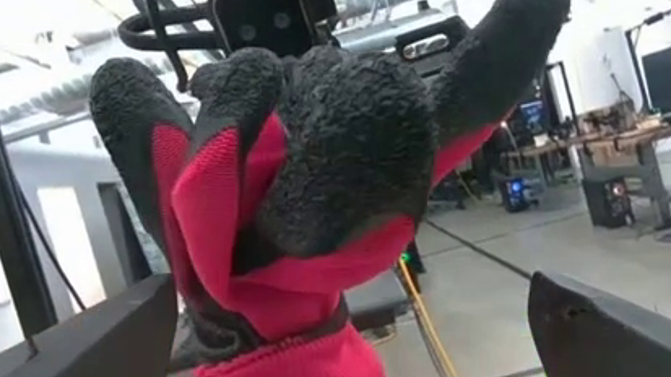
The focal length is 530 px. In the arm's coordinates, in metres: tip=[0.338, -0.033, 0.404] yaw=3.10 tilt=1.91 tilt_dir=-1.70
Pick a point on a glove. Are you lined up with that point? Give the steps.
Glove: pixel (311, 202)
Going straight down, the gripper lands at: (356, 294)
Offset right in the picture ≈ -0.004 m
Offset up in the picture ≈ 0.003 m
Picture right, in the arm's axes = (cos(yaw), sin(yaw)) = (cos(3.10), sin(3.10)) = (-0.999, 0.042)
Picture up, in the arm's axes = (-sin(yaw), cos(yaw)) = (-0.042, -0.999)
Move = offset right × picture right + offset up × picture up = -0.004 × (-0.999, 0.042) + 0.003 × (-0.042, -0.999) = (0.004, -0.003) m
Goal = tip + move = (0.338, -0.033) + (0.004, -0.003) = (0.342, -0.036) m
Length of the move = √(0.004² + (-0.003)²) = 0.005 m
Lined up (within 0.02 m)? 0.005 < 0.02, so yes
